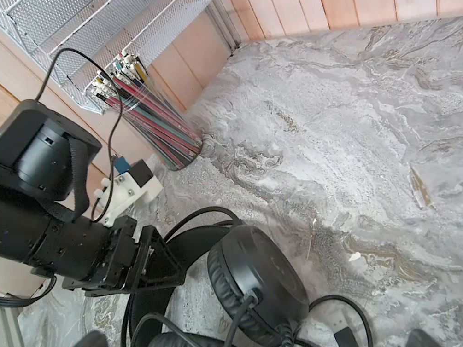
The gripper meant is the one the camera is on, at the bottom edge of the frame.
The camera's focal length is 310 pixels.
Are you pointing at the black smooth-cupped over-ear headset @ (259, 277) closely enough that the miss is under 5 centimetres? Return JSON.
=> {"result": false}
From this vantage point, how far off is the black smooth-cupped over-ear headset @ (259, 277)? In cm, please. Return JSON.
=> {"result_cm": 23.9}
